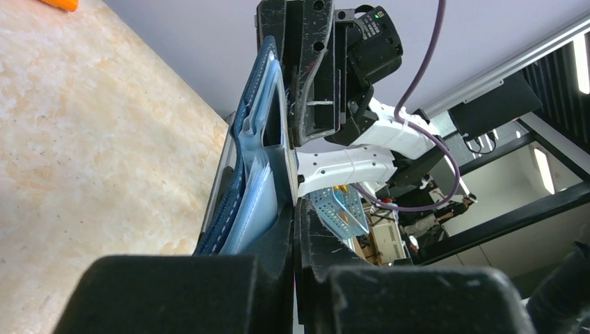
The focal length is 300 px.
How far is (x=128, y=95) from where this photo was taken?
1.589 feet

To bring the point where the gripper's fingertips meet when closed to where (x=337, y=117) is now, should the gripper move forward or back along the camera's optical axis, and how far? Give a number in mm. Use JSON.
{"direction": "forward", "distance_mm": 91}

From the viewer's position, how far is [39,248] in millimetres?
282

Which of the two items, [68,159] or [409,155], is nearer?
[68,159]

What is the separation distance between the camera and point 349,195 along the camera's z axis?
39.33 inches

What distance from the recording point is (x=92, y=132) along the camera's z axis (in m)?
0.393

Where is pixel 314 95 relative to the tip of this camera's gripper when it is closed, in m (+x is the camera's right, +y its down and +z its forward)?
(0.012, -0.075, 0.084)

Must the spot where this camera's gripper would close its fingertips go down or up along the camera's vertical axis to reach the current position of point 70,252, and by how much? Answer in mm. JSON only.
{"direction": "down", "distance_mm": 67}

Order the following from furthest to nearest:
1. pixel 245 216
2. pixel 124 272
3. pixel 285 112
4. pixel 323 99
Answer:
pixel 323 99 > pixel 285 112 > pixel 245 216 > pixel 124 272

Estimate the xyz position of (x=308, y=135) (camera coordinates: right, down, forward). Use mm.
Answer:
(6, -22, 208)

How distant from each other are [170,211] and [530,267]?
4488mm

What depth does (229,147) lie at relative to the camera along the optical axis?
0.664m

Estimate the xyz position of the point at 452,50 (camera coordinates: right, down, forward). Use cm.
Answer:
(35.6, -27.2, 69.5)

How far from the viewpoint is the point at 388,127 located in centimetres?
42.7

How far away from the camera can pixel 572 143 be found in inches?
150.40

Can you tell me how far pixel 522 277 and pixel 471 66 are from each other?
3.982 m

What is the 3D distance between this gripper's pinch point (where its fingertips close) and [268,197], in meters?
0.036

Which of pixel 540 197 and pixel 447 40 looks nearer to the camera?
pixel 447 40

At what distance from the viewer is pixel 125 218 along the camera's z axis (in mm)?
372

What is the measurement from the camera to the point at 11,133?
12.23 inches

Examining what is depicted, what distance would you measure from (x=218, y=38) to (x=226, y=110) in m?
0.179

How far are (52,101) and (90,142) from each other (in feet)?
0.207

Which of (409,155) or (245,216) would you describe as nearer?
(245,216)

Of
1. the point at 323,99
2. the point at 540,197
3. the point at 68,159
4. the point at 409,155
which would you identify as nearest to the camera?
the point at 323,99

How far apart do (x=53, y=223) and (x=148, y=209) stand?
4.52 inches

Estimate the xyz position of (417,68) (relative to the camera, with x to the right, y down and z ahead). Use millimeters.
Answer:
(285, -238, 722)

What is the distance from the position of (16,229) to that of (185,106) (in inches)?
14.82
